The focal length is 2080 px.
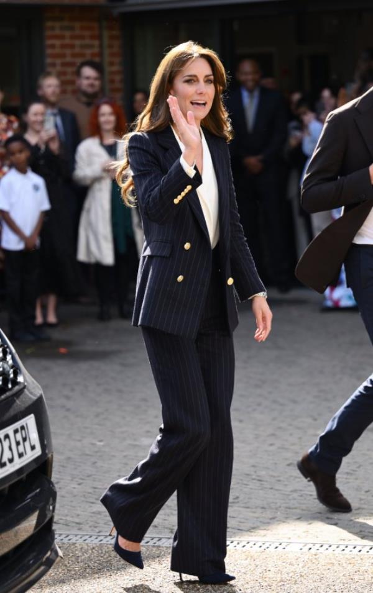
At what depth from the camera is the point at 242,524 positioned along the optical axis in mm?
9070

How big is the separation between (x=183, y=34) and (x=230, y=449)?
1568cm

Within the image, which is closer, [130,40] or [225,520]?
[225,520]

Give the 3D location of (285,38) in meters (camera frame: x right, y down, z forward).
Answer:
(1.11, -2.91, 23.36)

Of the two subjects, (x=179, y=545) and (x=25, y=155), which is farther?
(x=25, y=155)

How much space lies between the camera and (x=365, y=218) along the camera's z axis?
8799 millimetres

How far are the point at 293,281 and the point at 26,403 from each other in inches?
621

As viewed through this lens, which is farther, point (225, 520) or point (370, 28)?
point (370, 28)

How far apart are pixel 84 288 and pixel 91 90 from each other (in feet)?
9.17

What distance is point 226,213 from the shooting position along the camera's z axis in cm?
767

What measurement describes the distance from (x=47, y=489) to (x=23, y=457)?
31 cm

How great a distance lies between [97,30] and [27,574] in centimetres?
1675

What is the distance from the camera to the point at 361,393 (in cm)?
897

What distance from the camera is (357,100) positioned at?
8.87m

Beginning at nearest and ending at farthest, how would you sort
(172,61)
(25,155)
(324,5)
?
(172,61) < (25,155) < (324,5)

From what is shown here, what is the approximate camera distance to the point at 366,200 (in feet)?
28.5

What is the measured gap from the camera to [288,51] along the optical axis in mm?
23428

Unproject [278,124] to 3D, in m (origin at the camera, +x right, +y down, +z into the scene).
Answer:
(0.94, -1.76, 21.22)

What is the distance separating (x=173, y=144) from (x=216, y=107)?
1.09ft

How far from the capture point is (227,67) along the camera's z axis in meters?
22.6

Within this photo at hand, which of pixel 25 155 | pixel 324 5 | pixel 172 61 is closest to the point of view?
pixel 172 61

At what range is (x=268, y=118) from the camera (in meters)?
21.2

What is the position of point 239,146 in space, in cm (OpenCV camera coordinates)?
(54, -154, 2129)
